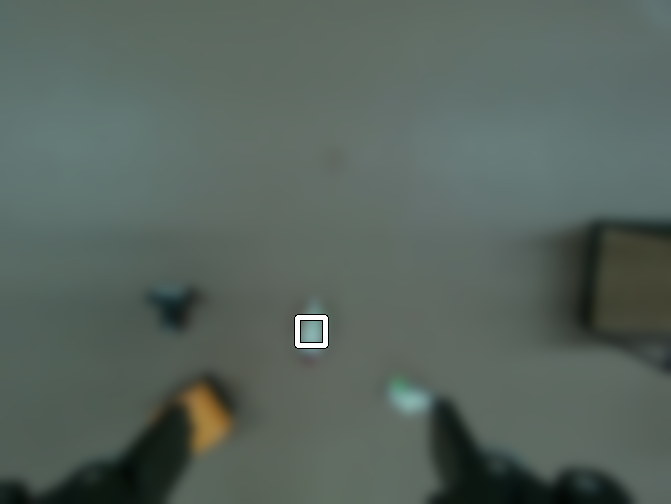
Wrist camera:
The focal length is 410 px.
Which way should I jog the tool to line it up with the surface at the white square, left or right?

left

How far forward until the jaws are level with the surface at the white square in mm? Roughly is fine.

370 mm

